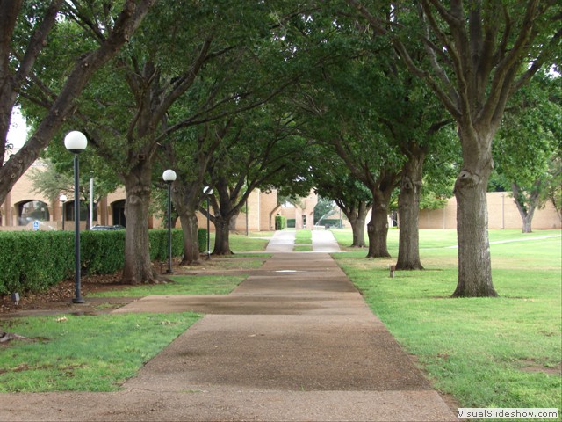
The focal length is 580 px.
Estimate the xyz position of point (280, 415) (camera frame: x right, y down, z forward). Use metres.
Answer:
(0.00, 1.65, 4.65)

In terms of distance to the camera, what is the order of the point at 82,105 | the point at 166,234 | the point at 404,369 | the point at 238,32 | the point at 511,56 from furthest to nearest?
the point at 166,234 > the point at 82,105 > the point at 238,32 > the point at 511,56 > the point at 404,369

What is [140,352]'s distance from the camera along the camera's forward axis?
268 inches

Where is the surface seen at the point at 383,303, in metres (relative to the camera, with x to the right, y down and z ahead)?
(2.00, 1.81, 11.29)

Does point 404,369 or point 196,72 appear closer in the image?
point 404,369

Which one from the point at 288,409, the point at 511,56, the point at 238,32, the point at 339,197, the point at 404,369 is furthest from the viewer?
the point at 339,197

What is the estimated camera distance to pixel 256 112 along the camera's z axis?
2020cm

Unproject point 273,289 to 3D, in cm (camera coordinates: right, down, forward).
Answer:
(-18, 193, 1419)

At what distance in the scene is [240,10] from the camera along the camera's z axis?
12.1 m

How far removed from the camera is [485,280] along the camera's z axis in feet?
40.3

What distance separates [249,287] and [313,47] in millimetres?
6379

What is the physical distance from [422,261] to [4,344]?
2027cm

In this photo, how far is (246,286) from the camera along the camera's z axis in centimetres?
1510

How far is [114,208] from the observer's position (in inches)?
2275

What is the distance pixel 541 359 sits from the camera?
6500 millimetres

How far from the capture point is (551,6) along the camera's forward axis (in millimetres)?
11078

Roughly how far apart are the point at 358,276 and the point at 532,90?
7135 mm

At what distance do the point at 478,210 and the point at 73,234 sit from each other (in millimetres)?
9772

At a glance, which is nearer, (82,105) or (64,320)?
(64,320)

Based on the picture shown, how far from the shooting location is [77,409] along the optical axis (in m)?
4.77

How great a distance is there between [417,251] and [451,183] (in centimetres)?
1677

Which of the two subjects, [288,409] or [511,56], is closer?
[288,409]

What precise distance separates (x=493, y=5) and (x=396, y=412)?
890 cm
